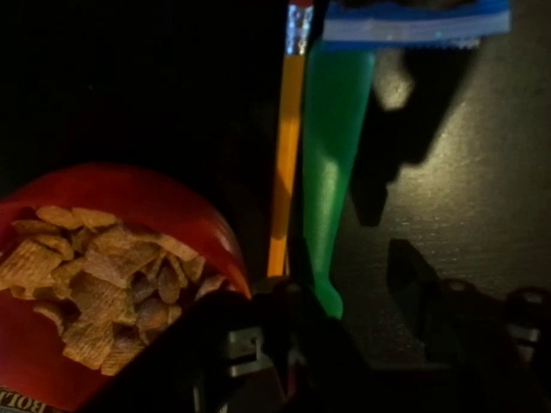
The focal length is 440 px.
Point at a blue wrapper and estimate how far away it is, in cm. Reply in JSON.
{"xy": [415, 23], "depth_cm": 12.0}
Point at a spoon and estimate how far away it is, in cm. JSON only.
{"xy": [331, 159], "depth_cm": 16.2}
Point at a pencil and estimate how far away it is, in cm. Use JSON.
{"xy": [287, 135], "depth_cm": 16.3}
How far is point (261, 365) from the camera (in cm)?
12.2
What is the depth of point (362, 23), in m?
0.123
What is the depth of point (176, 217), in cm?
15.8
